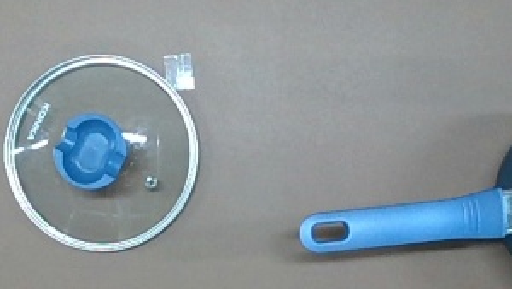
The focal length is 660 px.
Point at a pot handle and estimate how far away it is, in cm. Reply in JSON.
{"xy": [483, 216], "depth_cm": 49.7}
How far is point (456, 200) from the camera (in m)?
0.498
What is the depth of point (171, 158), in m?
0.586
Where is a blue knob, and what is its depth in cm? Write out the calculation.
Position in the image: (89, 156)
Edge pixels: (74, 185), (108, 118)
Apparent size = √((108 - 74)² + (185 - 118)²) = 75 px
Real size ≈ 6.1 cm
Distance = focal length × real size / apparent size = 660 × 6.1 / 75 = 53.7 cm
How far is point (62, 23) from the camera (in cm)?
58.0
